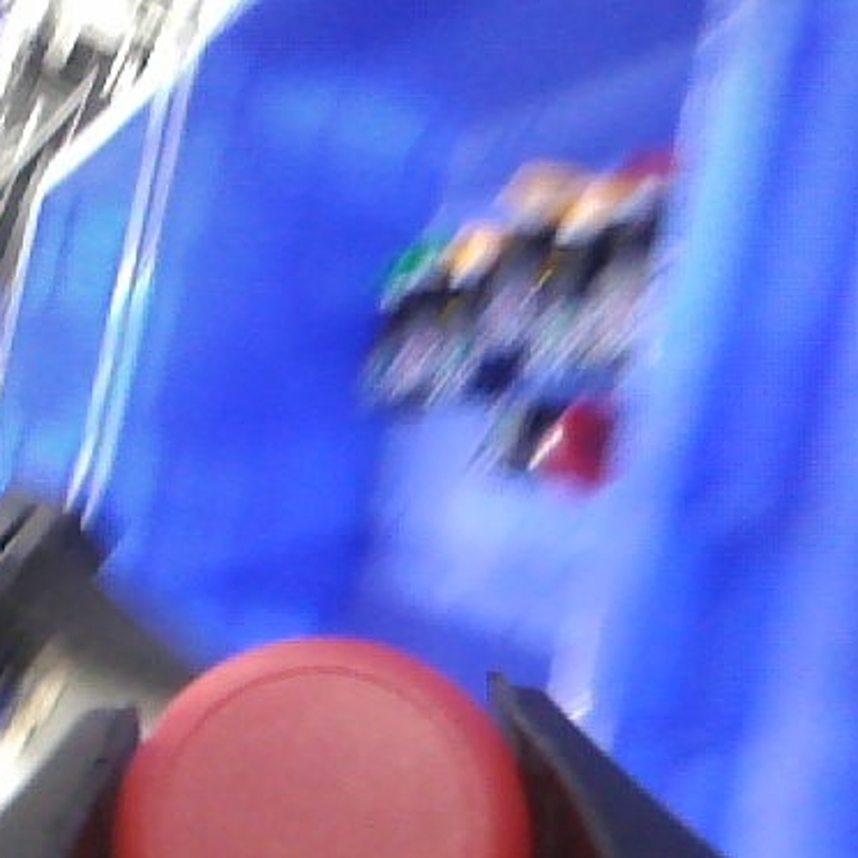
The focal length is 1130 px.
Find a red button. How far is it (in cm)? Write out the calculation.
Location: (324, 822)
Edge pixels: (116, 845), (529, 845)
Span in the image = 529 - 116 = 413 px
Real span ≈ 3.4 cm
Depth = focal length × real span / span in the image = 1130 × 3.4 / 413 = 9.3 cm
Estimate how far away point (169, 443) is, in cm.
58.9
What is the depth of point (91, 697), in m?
0.210
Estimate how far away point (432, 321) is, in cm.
54.5
